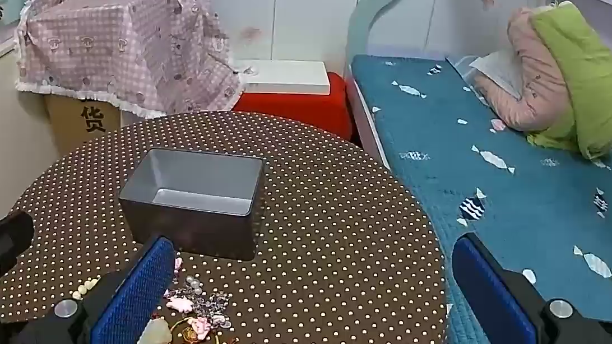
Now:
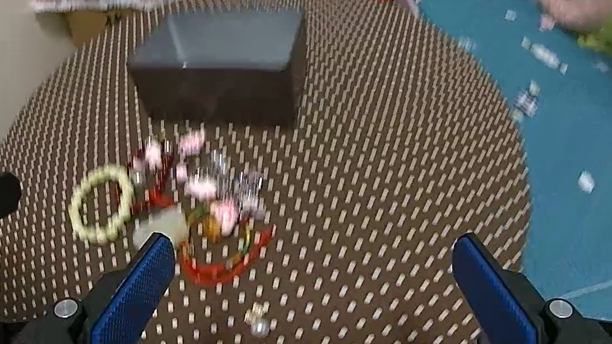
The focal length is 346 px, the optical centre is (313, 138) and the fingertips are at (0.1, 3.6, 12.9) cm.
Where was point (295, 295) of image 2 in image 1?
out of view
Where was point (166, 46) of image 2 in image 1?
[152, 184]
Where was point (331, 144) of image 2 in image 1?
[284, 273]
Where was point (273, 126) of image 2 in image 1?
[236, 260]
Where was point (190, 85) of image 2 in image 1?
[169, 219]
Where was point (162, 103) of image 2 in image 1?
[145, 229]
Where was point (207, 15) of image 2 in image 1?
[183, 151]
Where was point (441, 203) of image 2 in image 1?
[377, 317]
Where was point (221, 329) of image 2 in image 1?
out of view
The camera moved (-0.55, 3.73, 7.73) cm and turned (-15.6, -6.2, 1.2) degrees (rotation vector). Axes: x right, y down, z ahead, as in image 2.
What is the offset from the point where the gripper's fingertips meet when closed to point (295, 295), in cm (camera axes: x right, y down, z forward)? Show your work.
Match in image 1: out of view, so can't triangulate
Estimated depth: about 21.0 cm
Right of the camera: about -1.2 cm
Down from the camera: about 10.2 cm
Offset = (right, down, depth) - fingertips = (-1.2, 10.2, 21.0) - (0.1, 3.6, 12.9) = (-1.3, 6.6, 8.1) cm
Between the fingers? no
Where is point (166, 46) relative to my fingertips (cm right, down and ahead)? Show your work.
Match in image 1: (152, 184)
Lens distortion: too large to triangulate
Estimated depth: about 27.0 cm
Right of the camera: about -12.6 cm
Down from the camera: about -7.9 cm
Offset = (right, down, depth) - fingertips = (-12.6, -7.9, 27.0) - (0.1, 3.6, 12.9) = (-12.7, -11.5, 14.1) cm
Between the fingers? no
